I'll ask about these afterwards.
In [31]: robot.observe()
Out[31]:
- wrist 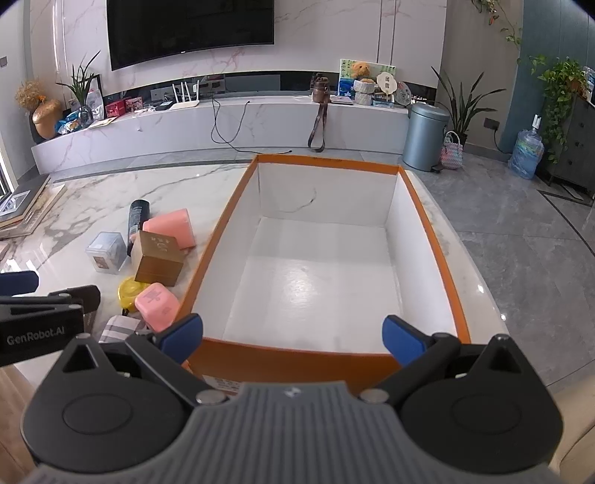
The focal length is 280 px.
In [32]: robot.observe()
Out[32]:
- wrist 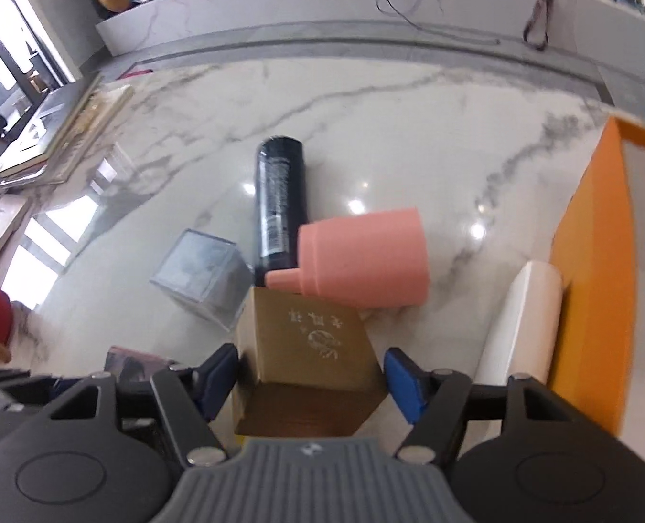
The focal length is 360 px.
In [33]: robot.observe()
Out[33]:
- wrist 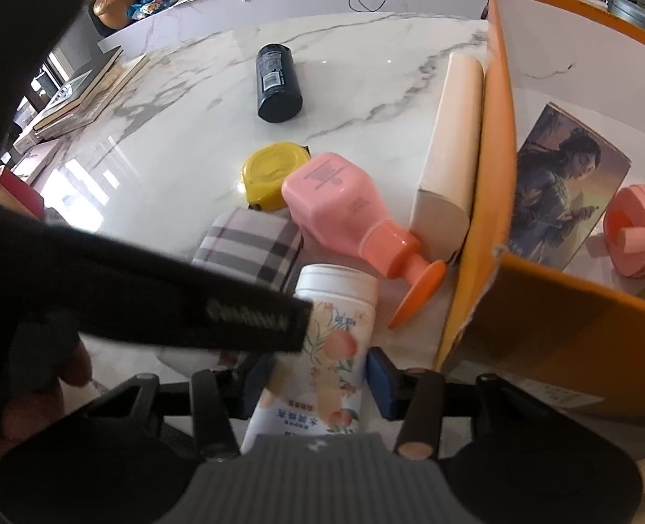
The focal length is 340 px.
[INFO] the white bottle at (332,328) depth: 138 mm
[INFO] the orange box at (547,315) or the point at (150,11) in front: the orange box at (547,315)
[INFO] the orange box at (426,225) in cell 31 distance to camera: 269 mm
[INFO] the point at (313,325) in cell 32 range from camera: 146 mm
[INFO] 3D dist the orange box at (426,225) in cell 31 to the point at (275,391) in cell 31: 260 mm
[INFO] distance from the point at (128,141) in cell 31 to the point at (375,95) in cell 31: 1722 mm
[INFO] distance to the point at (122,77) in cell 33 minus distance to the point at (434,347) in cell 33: 308 mm
